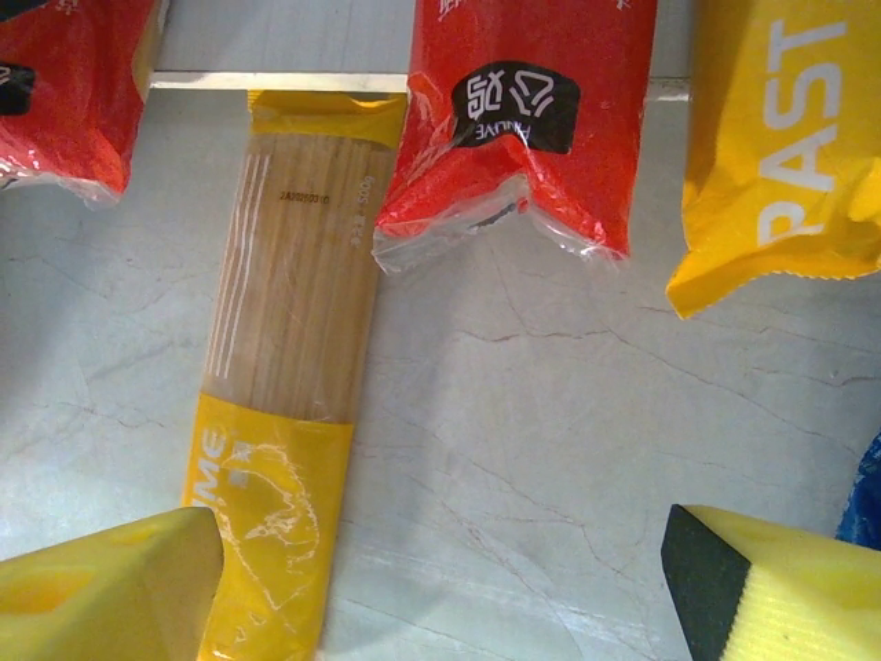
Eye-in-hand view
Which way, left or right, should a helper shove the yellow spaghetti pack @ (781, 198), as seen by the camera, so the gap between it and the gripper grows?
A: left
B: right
B

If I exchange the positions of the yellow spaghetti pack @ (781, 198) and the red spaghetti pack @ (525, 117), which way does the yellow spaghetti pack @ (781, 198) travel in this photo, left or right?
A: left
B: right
A

